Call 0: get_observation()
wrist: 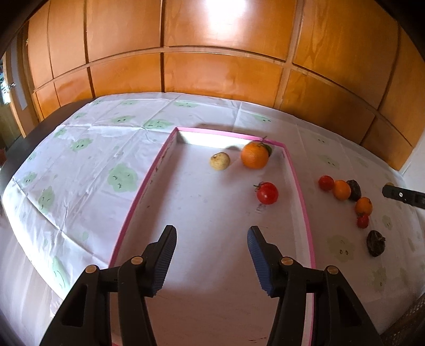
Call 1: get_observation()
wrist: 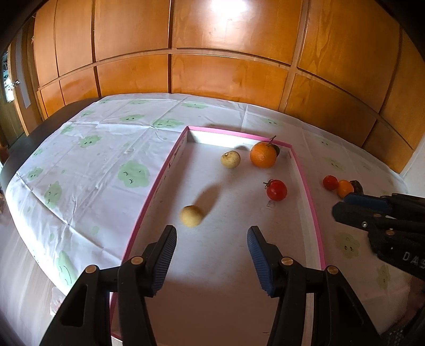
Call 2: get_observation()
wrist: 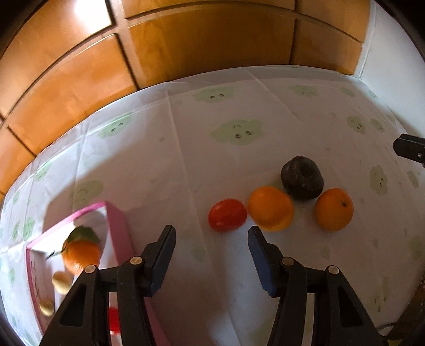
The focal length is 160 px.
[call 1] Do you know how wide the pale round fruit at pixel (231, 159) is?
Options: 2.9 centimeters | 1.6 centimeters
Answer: 2.9 centimeters
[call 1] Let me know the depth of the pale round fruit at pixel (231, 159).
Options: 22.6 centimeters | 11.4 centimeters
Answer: 22.6 centimeters
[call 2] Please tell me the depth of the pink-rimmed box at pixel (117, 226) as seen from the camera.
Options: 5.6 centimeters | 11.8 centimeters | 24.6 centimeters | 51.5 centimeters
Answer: 11.8 centimeters
